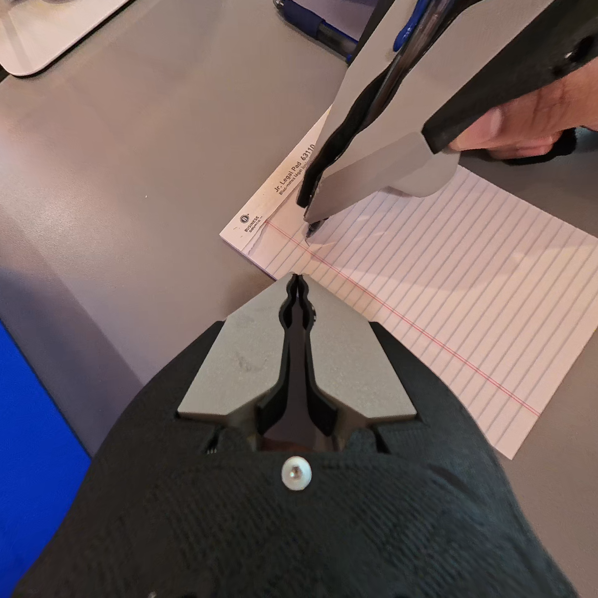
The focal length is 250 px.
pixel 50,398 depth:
16 centimeters
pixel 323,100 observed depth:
19 centimeters
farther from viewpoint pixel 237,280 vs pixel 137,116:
pixel 137,116
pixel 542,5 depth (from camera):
7 centimeters
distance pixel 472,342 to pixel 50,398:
26 centimeters
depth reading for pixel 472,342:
14 centimeters
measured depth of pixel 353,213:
16 centimeters
